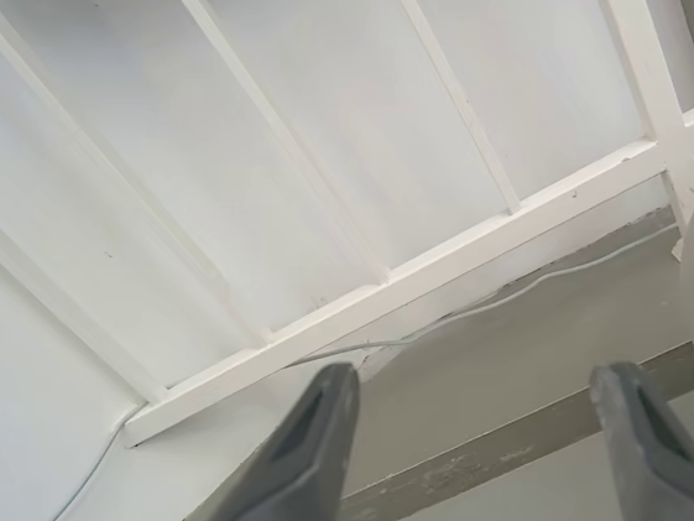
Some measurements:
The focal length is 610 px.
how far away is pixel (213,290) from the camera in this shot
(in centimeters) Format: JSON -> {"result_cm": 83.8}
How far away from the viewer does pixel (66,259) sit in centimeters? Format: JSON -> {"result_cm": 91.5}
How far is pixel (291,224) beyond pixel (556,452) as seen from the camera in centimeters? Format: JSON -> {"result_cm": 32.6}
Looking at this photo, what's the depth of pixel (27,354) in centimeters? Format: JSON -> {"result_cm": 88.8}
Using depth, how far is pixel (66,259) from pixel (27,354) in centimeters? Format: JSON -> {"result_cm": 13.8}
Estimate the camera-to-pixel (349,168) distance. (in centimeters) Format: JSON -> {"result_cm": 99.3}
